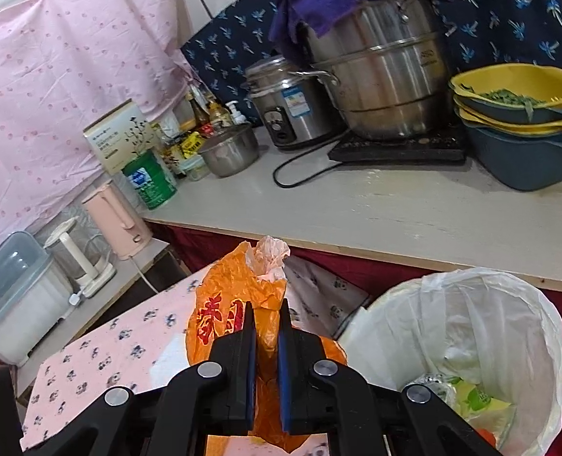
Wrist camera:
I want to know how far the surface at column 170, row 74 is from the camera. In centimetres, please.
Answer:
Around 111.5 cm
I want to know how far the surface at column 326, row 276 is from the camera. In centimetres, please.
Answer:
Around 62.5 cm
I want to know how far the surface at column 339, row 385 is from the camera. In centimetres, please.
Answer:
Around 6.9 cm
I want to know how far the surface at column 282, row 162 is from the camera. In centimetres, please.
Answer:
Around 78.2 cm
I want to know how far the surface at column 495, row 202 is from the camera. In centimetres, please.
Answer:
Around 34.3 cm
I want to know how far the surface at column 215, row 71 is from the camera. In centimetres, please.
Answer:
Around 114.2 cm
